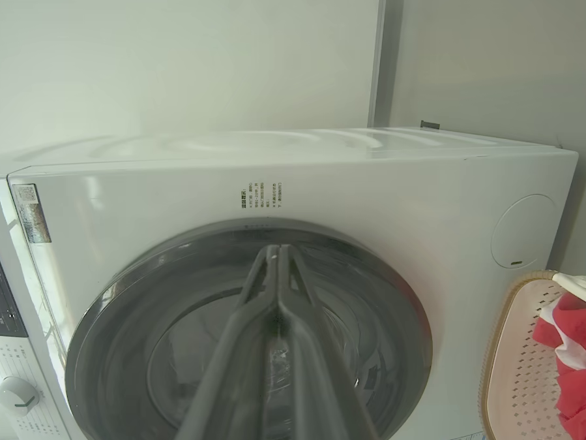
Straight-line distance, the laundry basket at pixel (517, 379) to the spot at pixel (199, 192): 0.521 m.
The laundry basket at pixel (517, 379) appears at a camera distance of 0.449 m.
Looking through the camera, the spot at pixel (42, 114) is about 0.880 m away.
The spot at pixel (113, 361) sits 0.396 m from the camera.
The spot at pixel (349, 258) sits 0.402 m from the camera.
